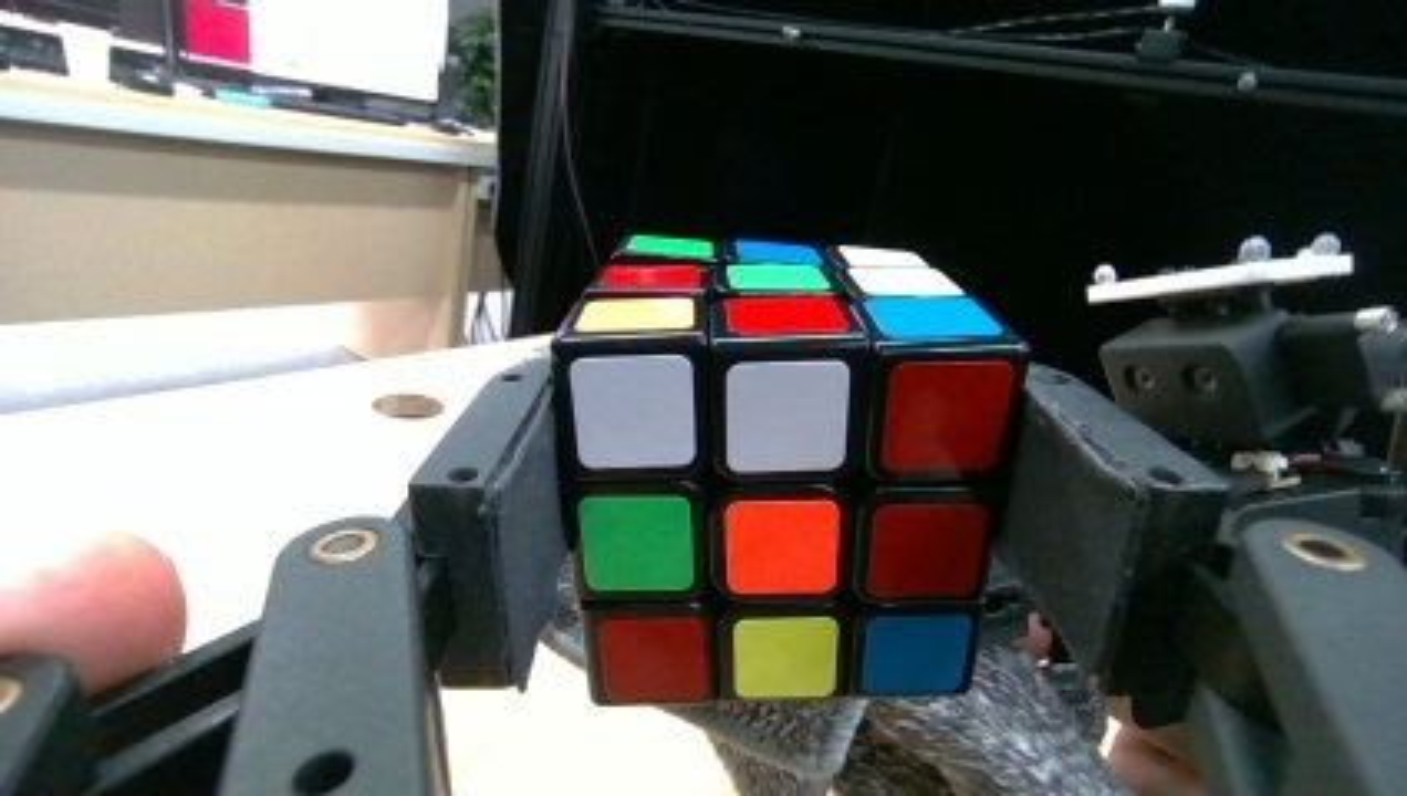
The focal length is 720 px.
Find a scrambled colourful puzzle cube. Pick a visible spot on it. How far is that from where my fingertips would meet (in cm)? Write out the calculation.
Where the fingertips would meet: at (763, 445), depth: about 11.4 cm
Scrambled colourful puzzle cube: at (788, 376), depth: about 8.8 cm
Forward = object depth - fingertip depth = 8.8 - 11.4 = -2.6 cm
Right of the fingertips: about 0.1 cm
Down from the fingertips: about -1.0 cm
Distance = sqrt(forward^2 + right^2 + down^2) = sqrt((-2.6)^2 + 0.1^2 + (-1.0)^2) = 2.8 cm
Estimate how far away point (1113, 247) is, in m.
1.031
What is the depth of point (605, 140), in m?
1.495
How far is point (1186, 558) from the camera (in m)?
0.070
